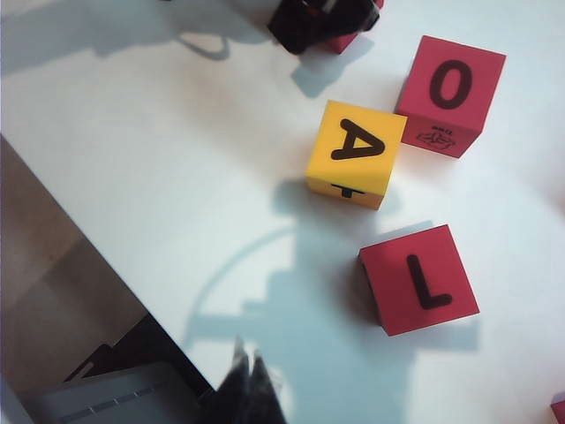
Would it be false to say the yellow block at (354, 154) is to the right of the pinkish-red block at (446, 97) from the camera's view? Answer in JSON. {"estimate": "yes"}
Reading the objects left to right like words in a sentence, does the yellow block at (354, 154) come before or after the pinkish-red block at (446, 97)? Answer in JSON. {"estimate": "before"}
